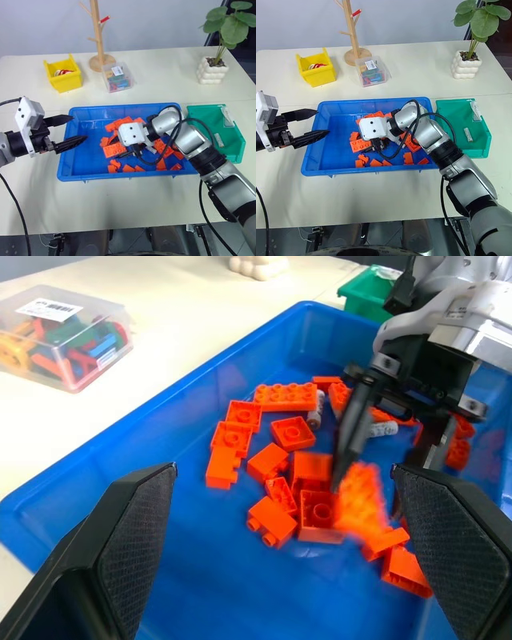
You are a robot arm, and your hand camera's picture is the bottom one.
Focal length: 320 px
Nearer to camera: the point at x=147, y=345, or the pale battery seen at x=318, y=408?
The pale battery seen at x=318, y=408
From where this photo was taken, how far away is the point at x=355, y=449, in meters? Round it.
Approx. 0.17 meters
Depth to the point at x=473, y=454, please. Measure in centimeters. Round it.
Approx. 26 centimeters
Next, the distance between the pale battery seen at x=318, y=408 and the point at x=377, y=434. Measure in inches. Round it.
Approx. 2 inches
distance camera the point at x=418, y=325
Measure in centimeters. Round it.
Approx. 16 centimeters
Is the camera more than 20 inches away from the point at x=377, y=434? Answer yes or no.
No
